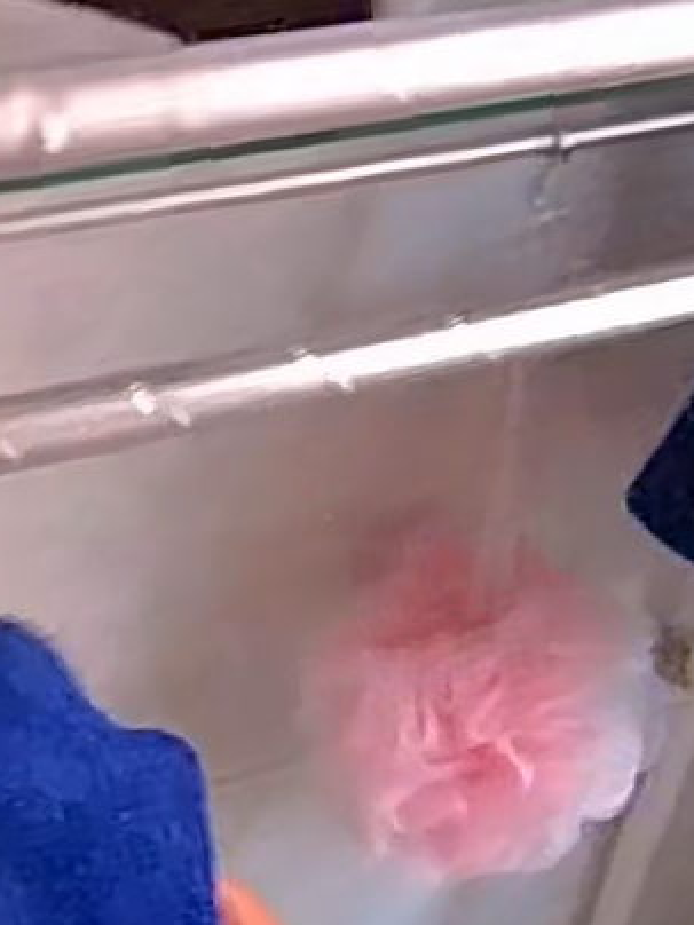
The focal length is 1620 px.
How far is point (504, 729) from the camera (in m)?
0.566
